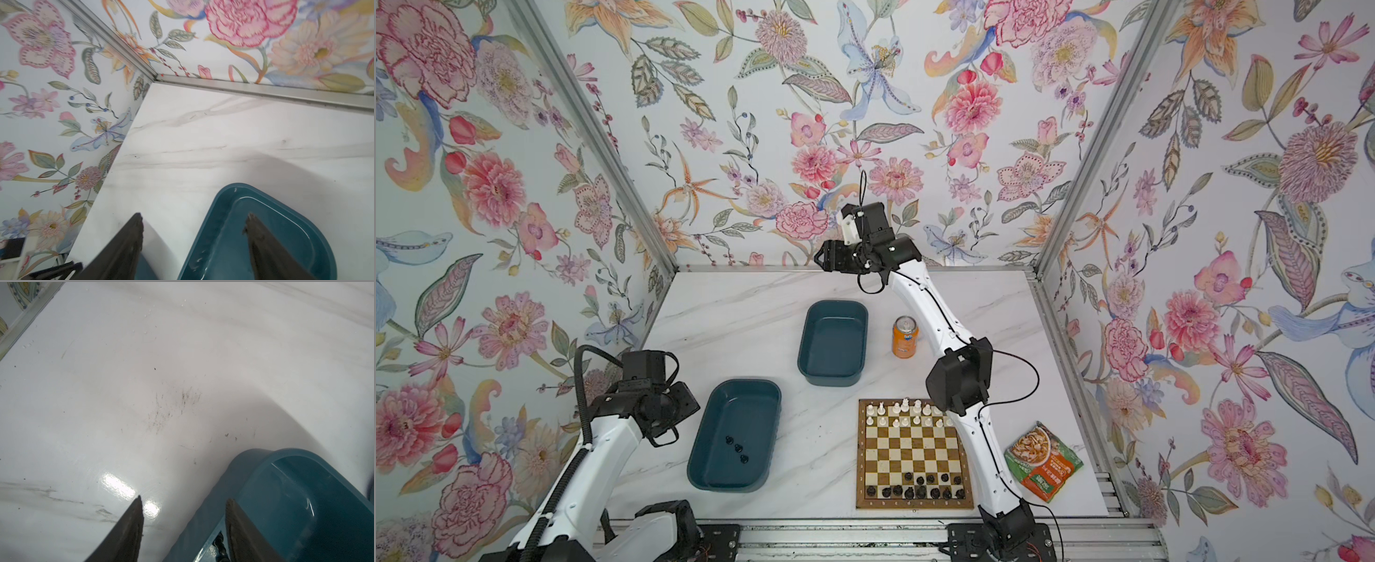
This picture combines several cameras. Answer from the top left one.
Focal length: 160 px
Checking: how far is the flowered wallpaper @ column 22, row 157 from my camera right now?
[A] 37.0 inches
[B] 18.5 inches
[B]
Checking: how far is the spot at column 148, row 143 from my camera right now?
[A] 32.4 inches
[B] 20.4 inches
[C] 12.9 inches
[B]
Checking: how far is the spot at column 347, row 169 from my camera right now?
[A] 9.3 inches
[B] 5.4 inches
[A]
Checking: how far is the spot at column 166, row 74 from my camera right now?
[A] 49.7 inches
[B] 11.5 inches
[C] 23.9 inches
[C]
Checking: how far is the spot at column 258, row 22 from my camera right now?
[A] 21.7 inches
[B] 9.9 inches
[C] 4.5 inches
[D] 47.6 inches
[B]
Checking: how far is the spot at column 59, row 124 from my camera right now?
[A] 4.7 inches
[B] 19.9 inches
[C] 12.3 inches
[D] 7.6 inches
[B]
